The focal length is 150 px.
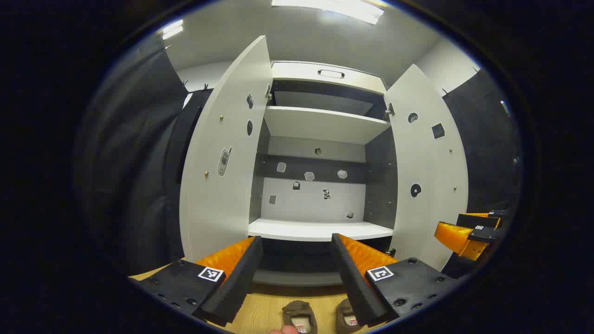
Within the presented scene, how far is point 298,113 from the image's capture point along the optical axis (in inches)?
21.17

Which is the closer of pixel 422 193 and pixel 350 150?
pixel 422 193

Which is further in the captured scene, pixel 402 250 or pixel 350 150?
pixel 350 150

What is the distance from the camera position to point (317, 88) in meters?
0.602

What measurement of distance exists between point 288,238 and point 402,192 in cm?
39.4

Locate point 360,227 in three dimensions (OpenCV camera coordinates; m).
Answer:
(0.255, 0.268, 0.510)

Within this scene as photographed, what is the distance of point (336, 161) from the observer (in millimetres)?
725

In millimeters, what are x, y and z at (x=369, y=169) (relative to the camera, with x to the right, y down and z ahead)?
(365, 8, 683)

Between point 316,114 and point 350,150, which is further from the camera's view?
point 350,150

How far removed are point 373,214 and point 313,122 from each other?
0.528 metres

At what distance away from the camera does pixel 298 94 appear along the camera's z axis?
66.0 cm

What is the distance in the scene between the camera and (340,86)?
0.563 meters

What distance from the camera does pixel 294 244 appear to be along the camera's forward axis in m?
0.655

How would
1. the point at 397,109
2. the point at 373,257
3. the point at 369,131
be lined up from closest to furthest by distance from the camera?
the point at 373,257
the point at 397,109
the point at 369,131

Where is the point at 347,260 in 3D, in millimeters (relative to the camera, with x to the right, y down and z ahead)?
(40, 81, 89)

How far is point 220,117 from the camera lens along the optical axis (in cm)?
20.5

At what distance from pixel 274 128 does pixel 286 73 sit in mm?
312

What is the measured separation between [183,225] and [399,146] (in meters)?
0.616

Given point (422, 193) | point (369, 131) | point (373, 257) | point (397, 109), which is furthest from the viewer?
point (369, 131)

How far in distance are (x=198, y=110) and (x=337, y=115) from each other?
3.608ft

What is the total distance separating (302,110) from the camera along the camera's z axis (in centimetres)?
51.5

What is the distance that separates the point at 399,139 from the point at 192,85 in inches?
63.79

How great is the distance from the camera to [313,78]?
0.561 metres
